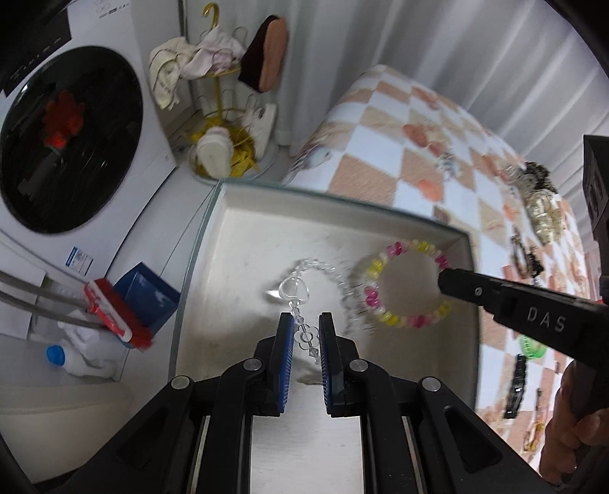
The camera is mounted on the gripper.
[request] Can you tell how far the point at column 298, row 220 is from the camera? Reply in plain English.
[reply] It's about 18.6 centimetres away.
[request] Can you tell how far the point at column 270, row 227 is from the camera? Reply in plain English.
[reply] It's about 18.1 centimetres away.
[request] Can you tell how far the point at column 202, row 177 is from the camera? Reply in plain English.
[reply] It's about 83.1 centimetres away.
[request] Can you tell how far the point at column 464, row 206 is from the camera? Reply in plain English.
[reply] It's about 23.9 centimetres away.
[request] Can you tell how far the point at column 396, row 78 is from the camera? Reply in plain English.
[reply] It's about 35.7 centimetres away.
